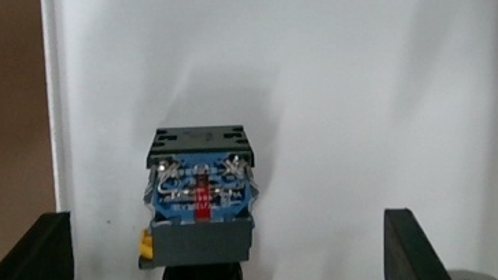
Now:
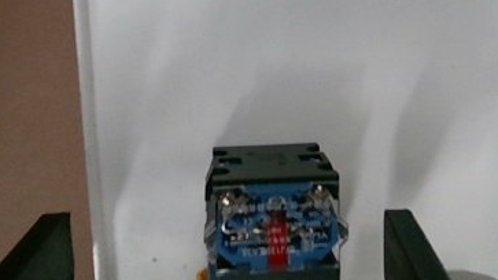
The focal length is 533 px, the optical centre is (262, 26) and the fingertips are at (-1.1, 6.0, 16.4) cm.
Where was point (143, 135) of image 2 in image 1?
[100, 118]
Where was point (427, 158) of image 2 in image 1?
[331, 136]
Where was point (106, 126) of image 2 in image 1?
[70, 111]
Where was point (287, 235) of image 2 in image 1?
[210, 194]
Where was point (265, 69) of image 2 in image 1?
[199, 66]
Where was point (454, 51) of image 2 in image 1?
[354, 50]
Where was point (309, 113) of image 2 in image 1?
[233, 100]
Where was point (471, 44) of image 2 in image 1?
[368, 45]
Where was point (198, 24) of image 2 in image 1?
[145, 28]
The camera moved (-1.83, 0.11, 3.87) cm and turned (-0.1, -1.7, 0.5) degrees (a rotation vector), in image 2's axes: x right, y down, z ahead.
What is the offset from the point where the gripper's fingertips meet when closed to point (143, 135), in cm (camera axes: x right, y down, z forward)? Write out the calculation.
Match in image 1: (100, 118)
Lens distortion: small
With the camera's turn undone = (100, 118) rotated by (0.1, 1.7, -0.5) degrees = (118, 118)
Shift in x = 118 - 143 = -25 px
Pixels from centre = 118 - 262 = -144 px
Depth = (focal length * move right - pixels from centre * move ahead) / shift = (533 * (-1.83) - (-144) * 3.87) / (-25) = (-975.39 - (-557.28)) / (-25) = -418.11 / (-25) = 16.7 cm
Right of the camera = (x - centre x) * depth / focal length = (143 - 262) * 16.7 / 533 = -3.7 cm
Down from the camera = (y - centre y) * depth / focal length = (135 - 26) * 16.7 / 533 = 3.4 cm
Offset = (right, down, depth) - fingertips = (-3.7, 3.4, 16.7) - (-1.1, 6.0, 16.4) = (-2.6, -2.6, 0.3) cm
Between the fingers? no
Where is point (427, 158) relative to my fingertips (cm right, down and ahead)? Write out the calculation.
Match in image 1: (331, 136)
Lens distortion: small
With the camera's turn undone = (331, 136) rotated by (0.1, 1.7, -0.5) degrees = (348, 135)
Shift in x = 348 - 427 = -79 px
Pixels from centre = 348 - 262 = 86 px
Depth = (focal length * move right - pixels from centre * move ahead) / shift = (533 * (-1.83) - 86 * 3.87) / (-79) = (-975.39 - 332.82) / (-79) = -1308.21 / (-79) = 16.6 cm
Right of the camera = (x - centre x) * depth / focal length = (427 - 262) * 16.6 / 533 = 5.1 cm
Down from the camera = (y - centre y) * depth / focal length = (158 - 26) * 16.6 / 533 = 4.1 cm
Offset = (right, down, depth) - fingertips = (5.1, 4.1, 16.6) - (-1.1, 6.0, 16.4) = (6.2, -1.9, 0.2) cm
Between the fingers? no
